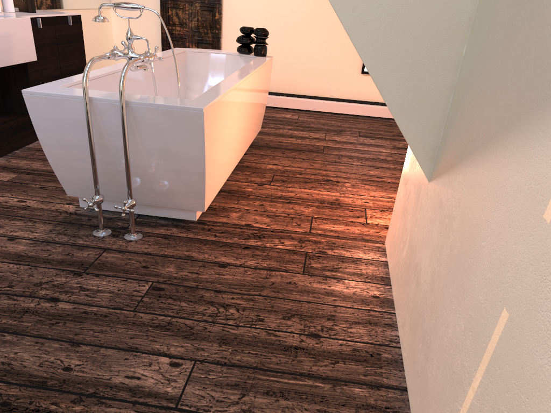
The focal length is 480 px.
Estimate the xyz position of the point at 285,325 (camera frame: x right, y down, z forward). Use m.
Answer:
(0.04, 0.37, 1.78)

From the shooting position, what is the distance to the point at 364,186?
125 inches

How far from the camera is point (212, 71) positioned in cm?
391

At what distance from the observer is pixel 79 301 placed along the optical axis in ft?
5.97

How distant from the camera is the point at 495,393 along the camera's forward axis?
878mm

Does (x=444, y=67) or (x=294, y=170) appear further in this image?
(x=294, y=170)

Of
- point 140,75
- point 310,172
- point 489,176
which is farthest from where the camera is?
point 310,172

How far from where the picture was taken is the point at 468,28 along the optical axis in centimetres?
141

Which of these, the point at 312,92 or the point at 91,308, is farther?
the point at 312,92

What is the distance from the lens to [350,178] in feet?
10.8

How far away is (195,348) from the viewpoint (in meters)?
1.64

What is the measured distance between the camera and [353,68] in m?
5.10

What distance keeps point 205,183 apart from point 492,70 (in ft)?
4.59

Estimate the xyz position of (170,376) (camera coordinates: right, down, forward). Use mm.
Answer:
(-334, 480, 1519)

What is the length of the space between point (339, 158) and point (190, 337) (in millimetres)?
2354

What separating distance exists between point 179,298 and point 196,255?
1.12ft

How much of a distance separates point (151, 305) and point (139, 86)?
1.73 m

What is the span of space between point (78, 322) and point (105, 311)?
0.34ft

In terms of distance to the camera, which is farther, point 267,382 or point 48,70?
point 48,70

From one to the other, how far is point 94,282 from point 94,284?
0.02 meters

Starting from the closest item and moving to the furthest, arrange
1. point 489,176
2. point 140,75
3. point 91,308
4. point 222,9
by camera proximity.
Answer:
point 489,176, point 91,308, point 140,75, point 222,9

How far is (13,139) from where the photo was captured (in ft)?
10.8

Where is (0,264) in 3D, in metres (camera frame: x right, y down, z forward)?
(-1.16, 0.17, 2.01)
